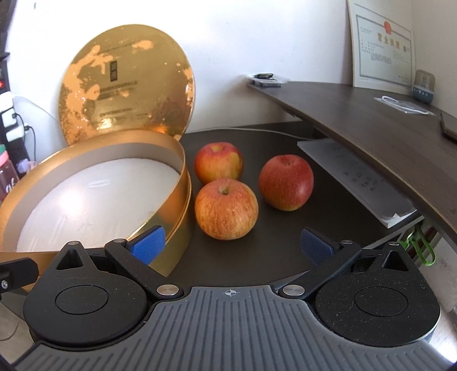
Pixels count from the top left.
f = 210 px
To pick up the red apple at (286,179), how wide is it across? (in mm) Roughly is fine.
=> 79
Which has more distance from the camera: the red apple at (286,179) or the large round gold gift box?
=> large round gold gift box
